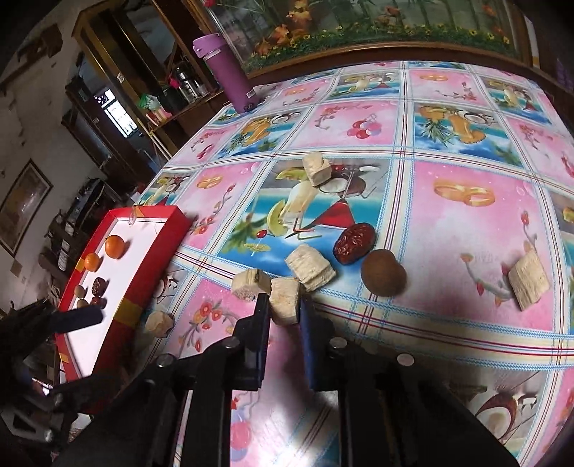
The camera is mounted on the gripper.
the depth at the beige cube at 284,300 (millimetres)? Roughly 113 millimetres.
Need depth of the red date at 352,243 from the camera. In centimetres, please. I'd say 12.6 centimetres.
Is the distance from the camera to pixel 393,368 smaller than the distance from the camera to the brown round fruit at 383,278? yes
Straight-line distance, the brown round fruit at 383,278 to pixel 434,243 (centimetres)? Around 4.9 centimetres.
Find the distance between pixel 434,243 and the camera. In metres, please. That's 0.115 metres.
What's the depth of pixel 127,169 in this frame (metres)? Estimated at 2.860 metres.
